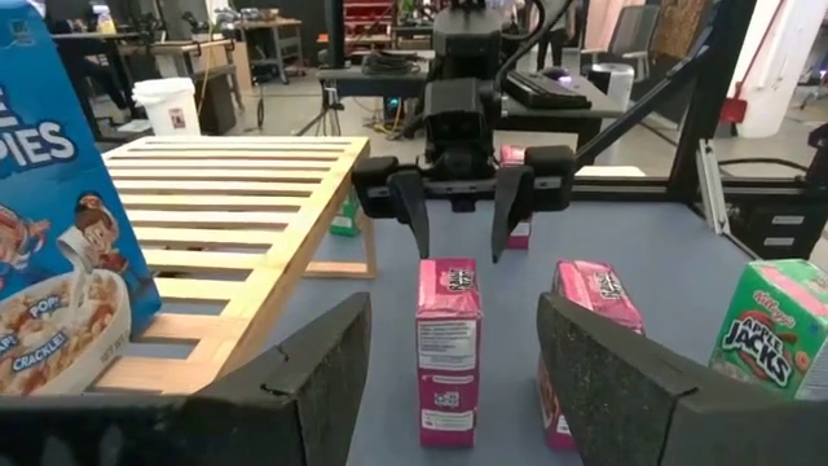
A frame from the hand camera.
Query: From the wrist cam's point of view, where is the green cereal box at (769, 354) relative to the gripper's aim, horizontally and vertically? A rough figure will do. Answer in a sentence.
Result: Move 23 cm to the right and 12 cm down to align with the green cereal box at (769, 354).
Query: Give the along-axis distance from the fingertip plane to the pink Raisin Bran box at (449, 315). A rough figure will do. Tell me briefly.
Result: Around 13 cm to go.
Query: How far in the gripper's pointing direction does the green cereal box at (769, 354) lie beyond the fingertips? A rough figure will do. Tell me briefly.
Result: Around 15 cm to go.
Query: Along the line the hand is pointing, how far ahead of the fingertips does the blue cereal box at (79, 293) lie? A rough figure will do. Answer in a sentence.
Result: I'd say 3 cm.
Query: wrist cam: the pink Raisin Bran box at (449, 315) above or below the jaws' center line, how far
A rough figure will do. Tell me briefly.
Result: Around 8 cm down, I think.
